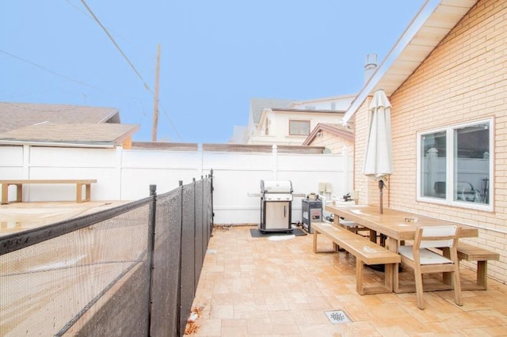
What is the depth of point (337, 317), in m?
2.814
